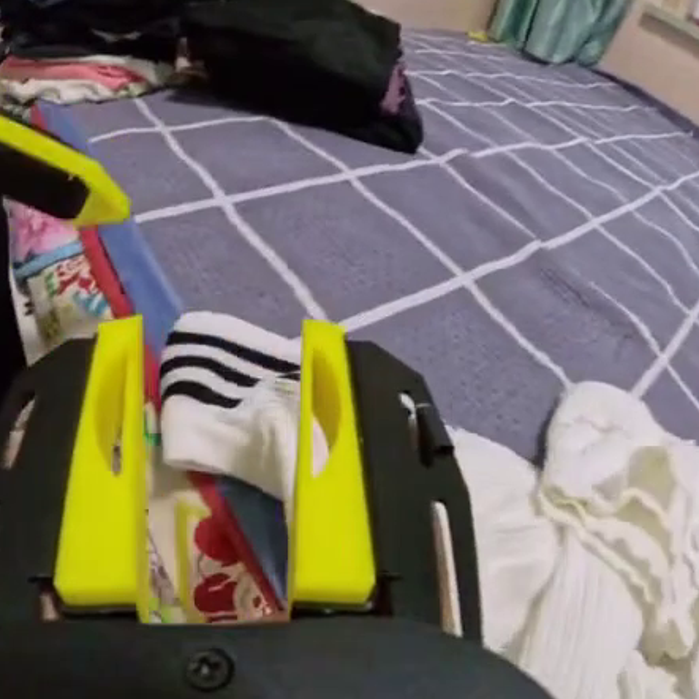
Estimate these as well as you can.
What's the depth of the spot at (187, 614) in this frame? 197 millimeters
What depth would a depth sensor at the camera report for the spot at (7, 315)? 323 millimeters
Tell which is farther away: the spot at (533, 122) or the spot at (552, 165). the spot at (533, 122)
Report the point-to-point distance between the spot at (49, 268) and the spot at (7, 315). 67 millimeters
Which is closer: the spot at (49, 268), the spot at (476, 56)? the spot at (49, 268)
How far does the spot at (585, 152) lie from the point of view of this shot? 788 millimeters
